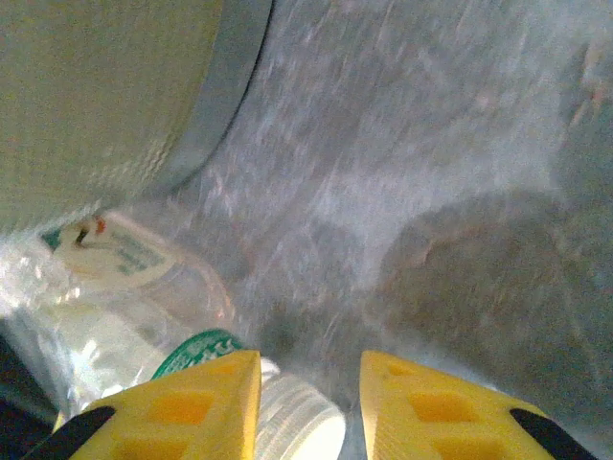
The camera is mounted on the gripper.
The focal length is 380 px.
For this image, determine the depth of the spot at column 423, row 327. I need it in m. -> About 0.098 m
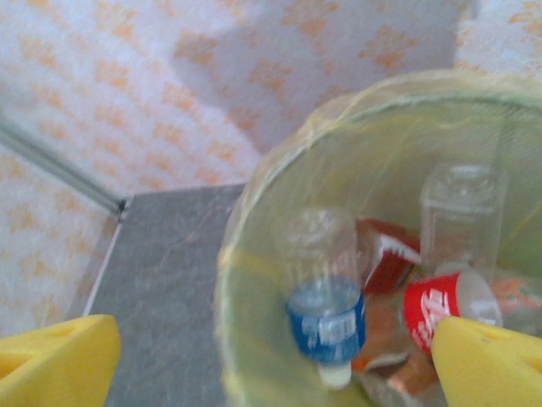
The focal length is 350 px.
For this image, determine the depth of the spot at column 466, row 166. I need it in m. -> About 0.278 m
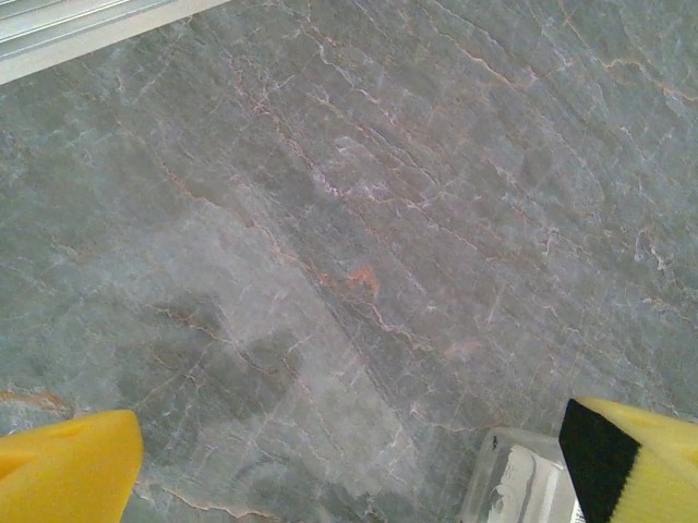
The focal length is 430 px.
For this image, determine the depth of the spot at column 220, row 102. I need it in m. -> About 0.228 m
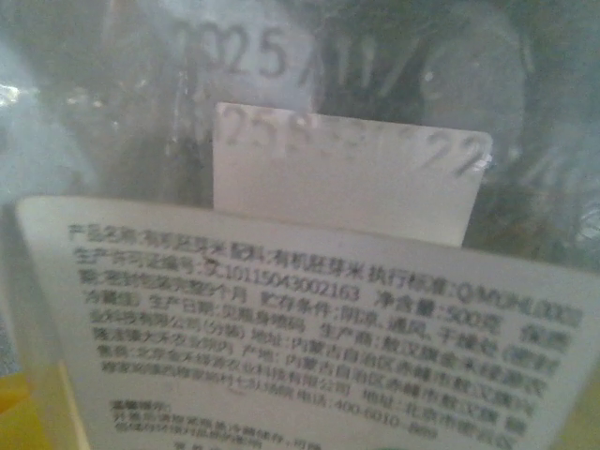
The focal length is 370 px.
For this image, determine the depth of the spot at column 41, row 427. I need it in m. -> About 0.069 m
